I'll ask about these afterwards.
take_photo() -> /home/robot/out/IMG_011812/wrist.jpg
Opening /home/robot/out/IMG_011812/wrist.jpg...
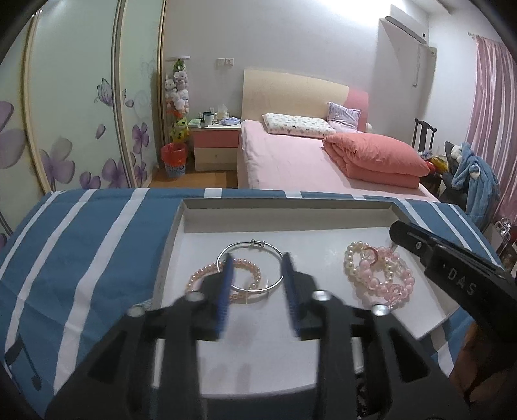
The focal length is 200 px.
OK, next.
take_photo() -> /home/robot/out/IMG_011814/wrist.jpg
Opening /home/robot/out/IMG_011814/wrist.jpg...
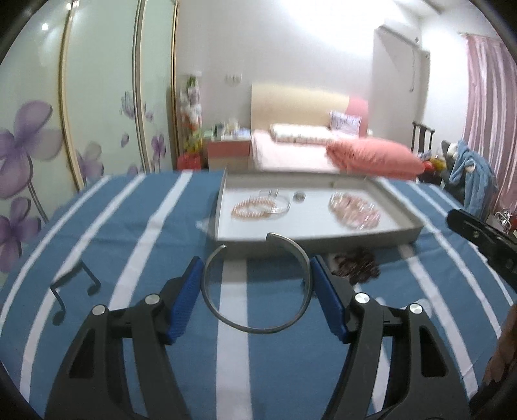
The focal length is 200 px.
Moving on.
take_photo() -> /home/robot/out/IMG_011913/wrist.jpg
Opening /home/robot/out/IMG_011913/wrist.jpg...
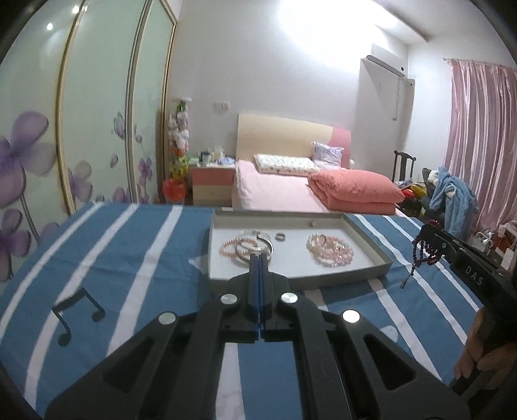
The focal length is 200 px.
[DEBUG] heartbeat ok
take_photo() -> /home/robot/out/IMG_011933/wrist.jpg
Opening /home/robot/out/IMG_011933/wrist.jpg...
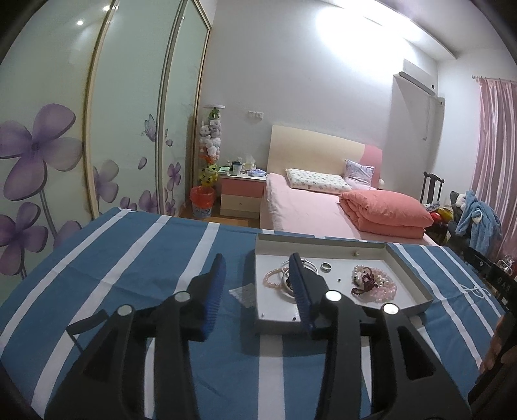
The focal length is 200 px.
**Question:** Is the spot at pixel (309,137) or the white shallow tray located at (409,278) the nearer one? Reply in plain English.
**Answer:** The white shallow tray located at (409,278) is nearer the lens.

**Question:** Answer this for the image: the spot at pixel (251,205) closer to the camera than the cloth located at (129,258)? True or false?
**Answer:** false

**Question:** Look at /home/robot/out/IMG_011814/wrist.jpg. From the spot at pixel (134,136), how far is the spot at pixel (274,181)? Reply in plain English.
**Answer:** Roughly 136 cm in a straight line.

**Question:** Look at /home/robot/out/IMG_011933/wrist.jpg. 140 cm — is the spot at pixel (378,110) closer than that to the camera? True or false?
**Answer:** false

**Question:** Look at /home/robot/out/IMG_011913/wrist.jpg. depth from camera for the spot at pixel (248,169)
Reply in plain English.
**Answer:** It's roughly 198 cm from the lens.

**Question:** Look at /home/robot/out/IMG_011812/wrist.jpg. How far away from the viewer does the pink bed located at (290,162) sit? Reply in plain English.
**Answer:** I'd estimate 121 cm.

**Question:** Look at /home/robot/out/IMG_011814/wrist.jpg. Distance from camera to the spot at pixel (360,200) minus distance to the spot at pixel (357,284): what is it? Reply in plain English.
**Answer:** By about 14 cm.

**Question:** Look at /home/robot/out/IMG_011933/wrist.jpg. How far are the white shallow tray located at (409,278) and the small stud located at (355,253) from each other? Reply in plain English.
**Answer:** Approximately 14 cm.

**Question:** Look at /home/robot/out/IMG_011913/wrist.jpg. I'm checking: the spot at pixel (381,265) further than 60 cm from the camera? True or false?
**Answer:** false

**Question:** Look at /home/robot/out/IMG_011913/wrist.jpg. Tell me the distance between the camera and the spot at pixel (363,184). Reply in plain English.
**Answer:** It's 132 cm away.

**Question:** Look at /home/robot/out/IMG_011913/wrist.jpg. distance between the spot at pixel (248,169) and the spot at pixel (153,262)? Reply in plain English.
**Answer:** Approximately 176 cm.

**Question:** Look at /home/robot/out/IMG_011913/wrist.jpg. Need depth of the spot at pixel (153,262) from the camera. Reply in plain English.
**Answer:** The depth is 30 cm.

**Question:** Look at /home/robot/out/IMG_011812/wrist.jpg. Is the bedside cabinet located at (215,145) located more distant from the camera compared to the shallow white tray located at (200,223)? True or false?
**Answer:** true

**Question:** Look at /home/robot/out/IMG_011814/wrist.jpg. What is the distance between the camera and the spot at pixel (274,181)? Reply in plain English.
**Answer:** About 40 cm from the camera.

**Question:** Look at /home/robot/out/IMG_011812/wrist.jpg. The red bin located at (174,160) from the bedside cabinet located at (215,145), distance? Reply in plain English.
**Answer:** Just about 41 cm.

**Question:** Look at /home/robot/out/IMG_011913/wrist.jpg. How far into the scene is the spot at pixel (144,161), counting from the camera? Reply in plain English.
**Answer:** I'd say 161 cm.

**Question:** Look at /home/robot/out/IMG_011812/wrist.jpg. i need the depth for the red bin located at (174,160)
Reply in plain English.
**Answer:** Roughly 171 cm.

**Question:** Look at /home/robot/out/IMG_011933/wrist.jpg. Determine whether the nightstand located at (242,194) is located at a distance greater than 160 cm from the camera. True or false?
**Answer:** true

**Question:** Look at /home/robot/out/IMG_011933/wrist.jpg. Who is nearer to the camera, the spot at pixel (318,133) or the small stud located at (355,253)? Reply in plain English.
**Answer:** That would be the small stud located at (355,253).

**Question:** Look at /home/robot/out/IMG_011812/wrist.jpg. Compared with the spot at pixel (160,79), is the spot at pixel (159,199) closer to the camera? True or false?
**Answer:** true

